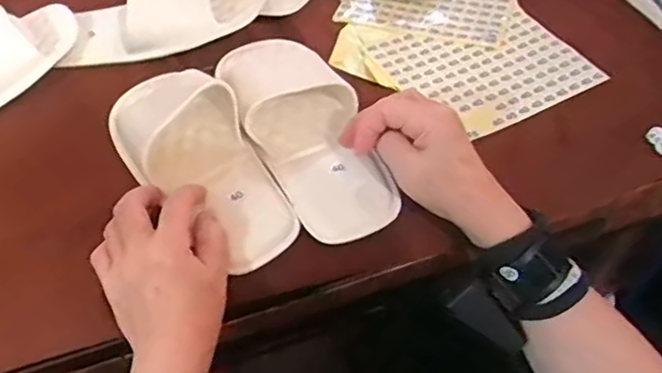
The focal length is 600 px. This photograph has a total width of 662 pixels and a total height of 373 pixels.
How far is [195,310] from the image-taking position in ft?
1.30

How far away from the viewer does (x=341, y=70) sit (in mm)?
566

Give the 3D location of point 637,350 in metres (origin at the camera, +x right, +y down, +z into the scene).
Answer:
(0.218, 0.117, 0.426)

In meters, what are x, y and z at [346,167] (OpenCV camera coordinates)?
(0.012, -0.015, 0.473)

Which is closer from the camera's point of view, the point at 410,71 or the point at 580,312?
the point at 580,312

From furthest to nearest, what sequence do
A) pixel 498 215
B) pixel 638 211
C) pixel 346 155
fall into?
pixel 638 211
pixel 346 155
pixel 498 215

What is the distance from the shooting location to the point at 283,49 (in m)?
0.57

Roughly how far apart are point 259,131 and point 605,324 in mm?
311

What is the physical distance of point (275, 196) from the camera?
470mm

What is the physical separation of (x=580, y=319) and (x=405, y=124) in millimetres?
188

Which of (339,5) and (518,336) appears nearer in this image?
(518,336)

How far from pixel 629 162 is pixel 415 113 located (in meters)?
0.21

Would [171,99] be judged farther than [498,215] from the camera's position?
Yes

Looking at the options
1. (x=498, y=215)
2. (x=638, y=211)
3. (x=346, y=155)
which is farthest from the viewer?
(x=638, y=211)

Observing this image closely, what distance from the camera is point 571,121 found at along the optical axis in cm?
52.3

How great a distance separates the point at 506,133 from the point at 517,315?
0.16 meters

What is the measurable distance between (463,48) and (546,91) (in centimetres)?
9.1

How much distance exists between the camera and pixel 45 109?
0.58m

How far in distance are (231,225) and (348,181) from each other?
96mm

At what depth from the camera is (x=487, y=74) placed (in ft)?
1.81

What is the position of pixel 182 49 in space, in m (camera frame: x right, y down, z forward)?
(-0.143, -0.133, 0.577)

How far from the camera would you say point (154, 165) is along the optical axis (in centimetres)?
49.0

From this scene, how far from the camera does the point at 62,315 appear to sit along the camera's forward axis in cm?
51.0
